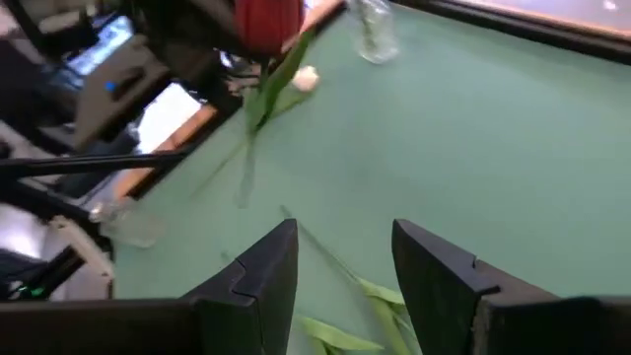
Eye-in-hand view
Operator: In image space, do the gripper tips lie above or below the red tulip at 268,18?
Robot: below
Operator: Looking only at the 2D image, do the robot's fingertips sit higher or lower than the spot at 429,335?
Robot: higher
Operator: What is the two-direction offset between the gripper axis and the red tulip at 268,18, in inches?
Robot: 1.5 to the left, then 2.9 up
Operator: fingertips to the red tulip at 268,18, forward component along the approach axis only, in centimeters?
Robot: 8.1
